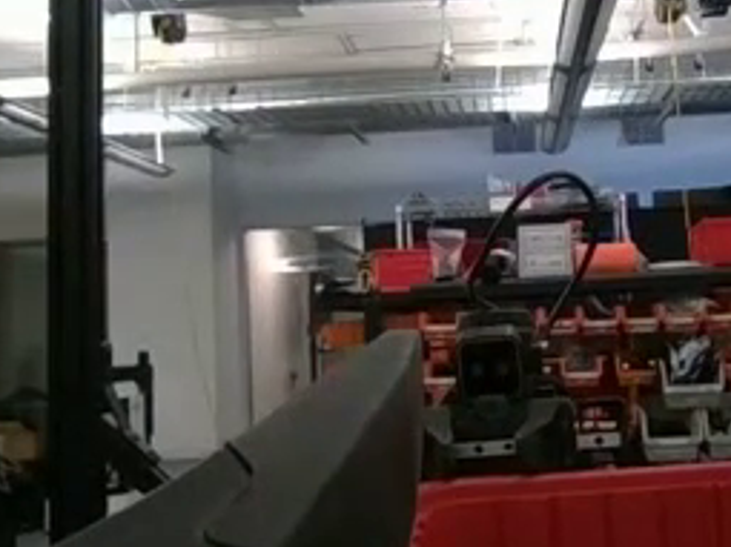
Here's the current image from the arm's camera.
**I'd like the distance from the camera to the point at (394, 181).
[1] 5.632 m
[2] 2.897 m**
[1] 5.632 m

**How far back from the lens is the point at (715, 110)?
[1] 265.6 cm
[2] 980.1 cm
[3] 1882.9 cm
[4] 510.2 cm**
[4] 510.2 cm

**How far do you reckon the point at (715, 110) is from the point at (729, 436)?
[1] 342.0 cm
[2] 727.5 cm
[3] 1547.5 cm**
[1] 342.0 cm

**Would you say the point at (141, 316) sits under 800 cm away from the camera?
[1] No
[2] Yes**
[2] Yes

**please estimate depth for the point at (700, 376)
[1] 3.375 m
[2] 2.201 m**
[2] 2.201 m

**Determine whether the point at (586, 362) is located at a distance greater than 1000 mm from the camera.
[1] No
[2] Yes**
[2] Yes

